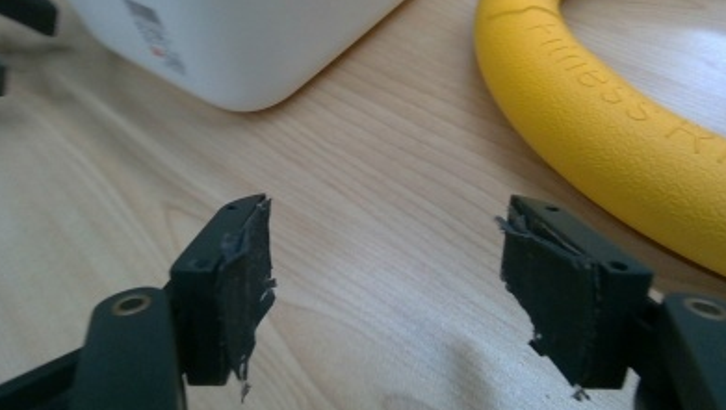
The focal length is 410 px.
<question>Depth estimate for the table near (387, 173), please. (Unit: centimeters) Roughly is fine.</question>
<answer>19 centimeters</answer>
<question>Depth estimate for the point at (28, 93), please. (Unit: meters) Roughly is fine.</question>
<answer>0.25 meters</answer>
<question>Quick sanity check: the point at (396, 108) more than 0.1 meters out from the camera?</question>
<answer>yes</answer>
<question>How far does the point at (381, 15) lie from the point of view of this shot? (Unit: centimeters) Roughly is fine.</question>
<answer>24 centimeters</answer>
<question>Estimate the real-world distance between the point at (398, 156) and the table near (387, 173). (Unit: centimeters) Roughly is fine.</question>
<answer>1 centimeter</answer>
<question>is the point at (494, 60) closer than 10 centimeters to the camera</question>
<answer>no</answer>
